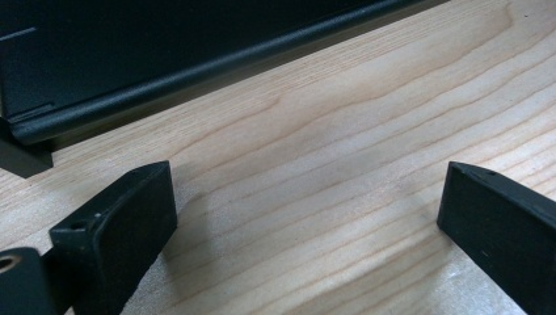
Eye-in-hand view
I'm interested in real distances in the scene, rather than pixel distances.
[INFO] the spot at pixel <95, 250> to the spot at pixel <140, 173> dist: 0.026 m
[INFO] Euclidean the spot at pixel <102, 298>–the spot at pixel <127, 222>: 0.017 m
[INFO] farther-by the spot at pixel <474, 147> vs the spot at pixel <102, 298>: 0.054 m
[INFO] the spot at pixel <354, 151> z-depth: 0.115 m
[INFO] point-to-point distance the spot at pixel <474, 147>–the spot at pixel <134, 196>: 0.126 m
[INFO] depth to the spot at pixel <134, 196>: 0.070 m
